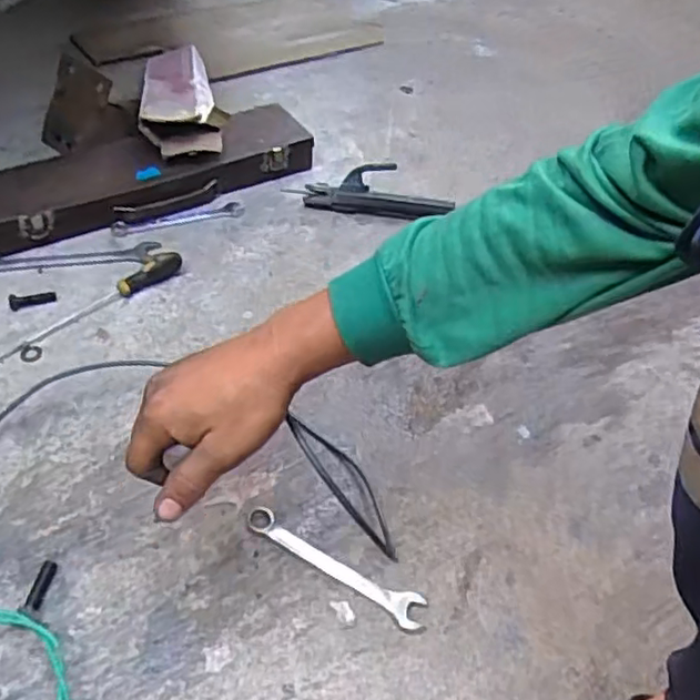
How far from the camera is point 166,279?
2.652 ft

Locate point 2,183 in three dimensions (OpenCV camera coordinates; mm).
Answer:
(-428, -208, 867)

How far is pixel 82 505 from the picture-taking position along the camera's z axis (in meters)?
0.622

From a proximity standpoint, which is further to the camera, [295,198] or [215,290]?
[295,198]

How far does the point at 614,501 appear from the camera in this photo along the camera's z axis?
642mm

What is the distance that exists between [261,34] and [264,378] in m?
1.053

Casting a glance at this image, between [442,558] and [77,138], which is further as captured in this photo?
[77,138]

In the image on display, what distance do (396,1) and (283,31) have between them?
1.083 feet

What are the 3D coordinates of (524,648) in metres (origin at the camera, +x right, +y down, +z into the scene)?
(0.133, 0.224, 0.554)

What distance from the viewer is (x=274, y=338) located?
1.449 ft

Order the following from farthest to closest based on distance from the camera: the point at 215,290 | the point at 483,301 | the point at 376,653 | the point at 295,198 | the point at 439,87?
the point at 439,87, the point at 295,198, the point at 215,290, the point at 376,653, the point at 483,301

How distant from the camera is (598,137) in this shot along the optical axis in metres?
0.366

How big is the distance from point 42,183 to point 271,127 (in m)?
0.302

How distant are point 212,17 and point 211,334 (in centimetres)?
83.0

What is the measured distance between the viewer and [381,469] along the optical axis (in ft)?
2.123

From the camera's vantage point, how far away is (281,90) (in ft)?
3.802

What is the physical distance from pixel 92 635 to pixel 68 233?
48.1cm

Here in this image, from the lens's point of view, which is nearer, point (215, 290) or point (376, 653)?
point (376, 653)

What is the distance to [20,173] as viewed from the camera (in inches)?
35.17

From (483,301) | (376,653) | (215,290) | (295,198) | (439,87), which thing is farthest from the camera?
(439,87)

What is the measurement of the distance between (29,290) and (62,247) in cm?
8.1

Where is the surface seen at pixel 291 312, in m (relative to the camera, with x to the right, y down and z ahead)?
(-0.037, -0.025, 0.449)

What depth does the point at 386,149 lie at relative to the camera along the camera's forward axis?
1.045m
